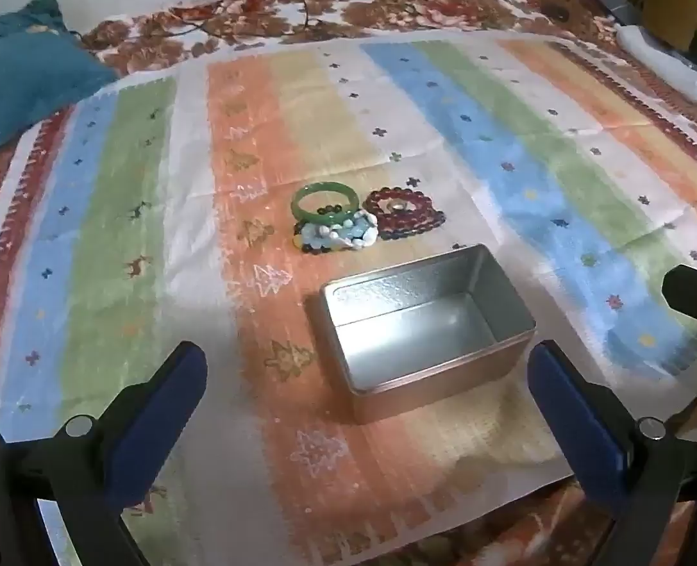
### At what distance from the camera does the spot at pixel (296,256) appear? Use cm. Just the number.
38.8

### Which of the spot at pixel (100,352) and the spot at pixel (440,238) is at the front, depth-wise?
spot at pixel (100,352)

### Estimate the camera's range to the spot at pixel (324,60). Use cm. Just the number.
66.0

